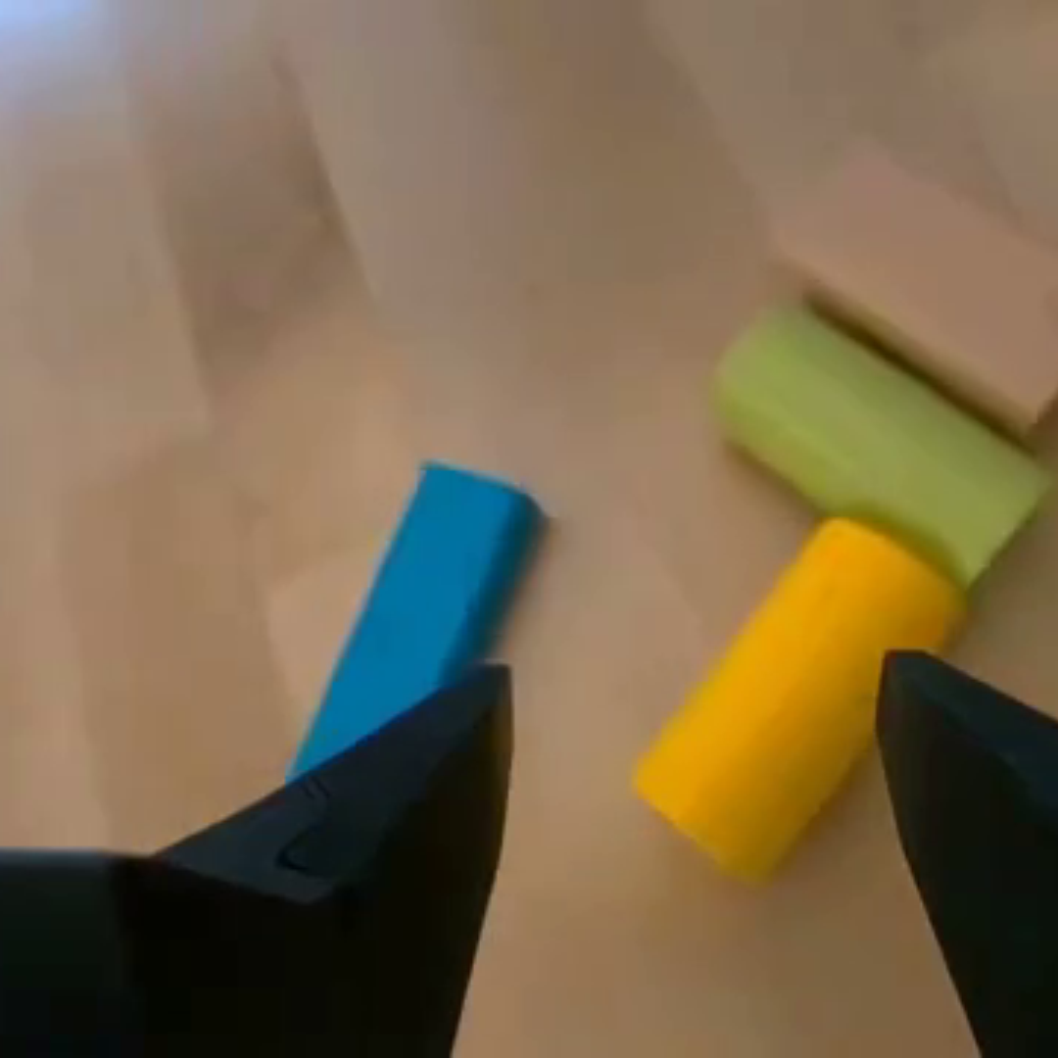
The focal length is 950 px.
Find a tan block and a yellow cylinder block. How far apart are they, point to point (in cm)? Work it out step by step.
Tan block: pixel (983, 307), depth ≈ 16.9 cm
Yellow cylinder block: pixel (759, 747), depth ≈ 15.8 cm
Offset in the image plane ≈ 8.7 cm
Depth offset = 16.9 − 15.8 = 1.1 cm
Straight-line distance = √(offset in the image plane² + depth offset²) = √(8.7² + 1.1²) = 8.8 cm
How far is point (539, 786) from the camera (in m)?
0.19
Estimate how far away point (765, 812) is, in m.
0.16
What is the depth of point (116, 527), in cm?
23.1
